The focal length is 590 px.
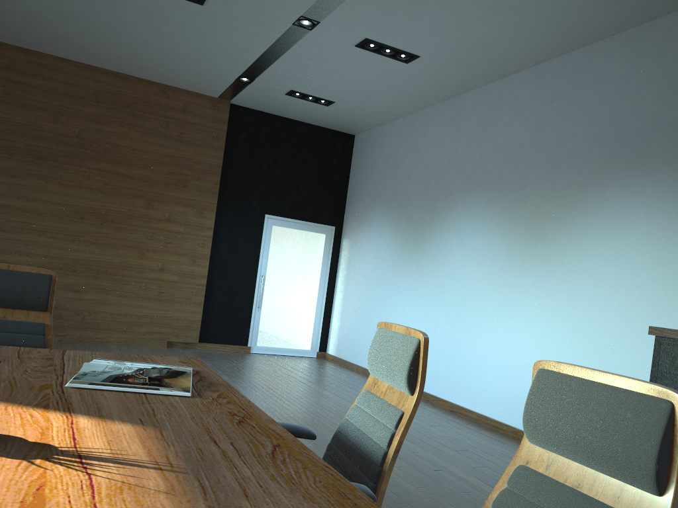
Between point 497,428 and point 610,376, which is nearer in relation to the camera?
point 610,376

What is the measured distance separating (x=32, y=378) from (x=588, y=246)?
14.9 ft

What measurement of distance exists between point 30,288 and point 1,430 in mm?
1658

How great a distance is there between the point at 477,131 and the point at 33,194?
567 centimetres

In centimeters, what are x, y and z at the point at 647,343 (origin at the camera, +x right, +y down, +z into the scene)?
(236, 48, 448)

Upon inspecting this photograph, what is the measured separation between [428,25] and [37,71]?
5208mm

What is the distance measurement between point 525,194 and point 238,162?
461 cm

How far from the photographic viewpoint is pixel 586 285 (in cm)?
506

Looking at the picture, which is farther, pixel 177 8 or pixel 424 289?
pixel 424 289

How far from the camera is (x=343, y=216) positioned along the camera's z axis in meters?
9.65

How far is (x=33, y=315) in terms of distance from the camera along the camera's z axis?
285 centimetres

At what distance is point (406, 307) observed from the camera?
300 inches

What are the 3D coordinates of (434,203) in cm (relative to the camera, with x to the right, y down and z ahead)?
(119, -97, 734)

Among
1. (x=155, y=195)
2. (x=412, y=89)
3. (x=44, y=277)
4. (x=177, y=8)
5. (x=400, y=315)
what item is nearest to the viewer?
(x=44, y=277)

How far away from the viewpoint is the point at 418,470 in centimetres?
415

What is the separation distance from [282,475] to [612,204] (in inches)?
177

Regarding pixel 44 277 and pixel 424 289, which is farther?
pixel 424 289

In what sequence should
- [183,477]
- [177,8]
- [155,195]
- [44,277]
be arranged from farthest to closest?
1. [155,195]
2. [177,8]
3. [44,277]
4. [183,477]

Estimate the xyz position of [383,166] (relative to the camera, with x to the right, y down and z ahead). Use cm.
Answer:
(66, -169, 865)

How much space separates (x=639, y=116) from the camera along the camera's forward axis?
479 cm

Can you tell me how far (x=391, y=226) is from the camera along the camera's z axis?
822 cm

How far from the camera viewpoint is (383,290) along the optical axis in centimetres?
821

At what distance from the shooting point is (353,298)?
9016mm
